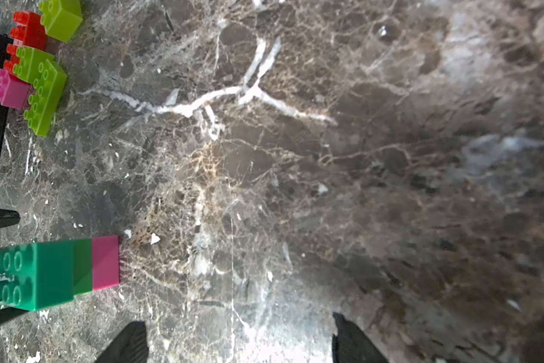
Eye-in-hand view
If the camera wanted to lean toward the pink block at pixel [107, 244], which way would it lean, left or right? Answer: left
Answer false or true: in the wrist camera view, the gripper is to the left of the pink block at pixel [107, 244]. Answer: false
